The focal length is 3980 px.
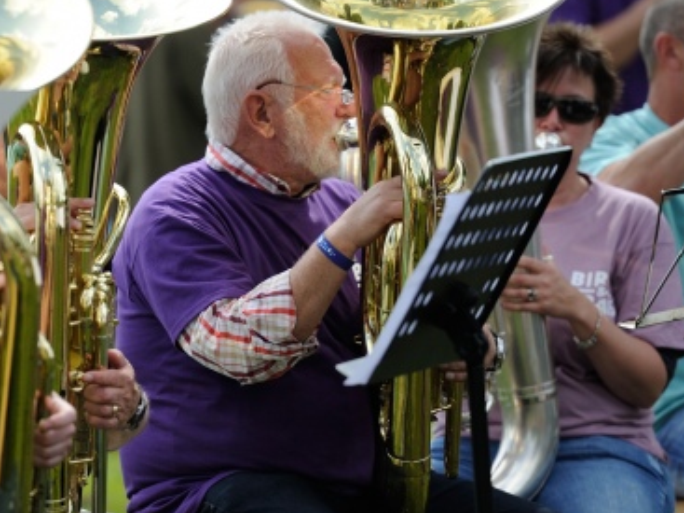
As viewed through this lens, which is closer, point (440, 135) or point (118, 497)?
point (440, 135)

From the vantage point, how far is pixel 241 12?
15.3m

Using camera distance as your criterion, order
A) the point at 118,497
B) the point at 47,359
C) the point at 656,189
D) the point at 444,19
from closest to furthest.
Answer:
the point at 47,359 → the point at 444,19 → the point at 656,189 → the point at 118,497

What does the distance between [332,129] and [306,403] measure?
599 mm

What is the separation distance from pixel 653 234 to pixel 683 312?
4.12 ft

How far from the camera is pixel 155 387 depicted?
8625mm

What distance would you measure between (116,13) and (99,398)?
973 millimetres

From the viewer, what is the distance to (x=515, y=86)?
8.97m

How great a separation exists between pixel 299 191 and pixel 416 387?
83 cm

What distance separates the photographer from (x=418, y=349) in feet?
23.7

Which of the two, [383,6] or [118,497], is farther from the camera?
[118,497]

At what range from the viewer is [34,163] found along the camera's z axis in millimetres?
7327

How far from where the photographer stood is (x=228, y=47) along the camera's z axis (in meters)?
8.72

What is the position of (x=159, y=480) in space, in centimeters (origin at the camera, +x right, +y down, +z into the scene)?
(-40, 49, 867)

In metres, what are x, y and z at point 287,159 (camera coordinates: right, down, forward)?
(-0.12, -0.21, 8.68)

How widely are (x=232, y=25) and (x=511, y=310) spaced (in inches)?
35.1

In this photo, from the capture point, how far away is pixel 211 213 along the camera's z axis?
28.1 ft

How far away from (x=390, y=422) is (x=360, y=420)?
402mm

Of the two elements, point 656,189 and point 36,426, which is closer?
point 36,426

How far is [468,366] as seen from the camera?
7244 mm

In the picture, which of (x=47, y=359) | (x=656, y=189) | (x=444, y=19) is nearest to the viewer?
(x=47, y=359)

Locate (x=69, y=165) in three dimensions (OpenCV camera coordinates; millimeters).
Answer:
(-545, -183, 7961)

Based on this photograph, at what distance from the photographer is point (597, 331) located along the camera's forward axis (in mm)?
9113
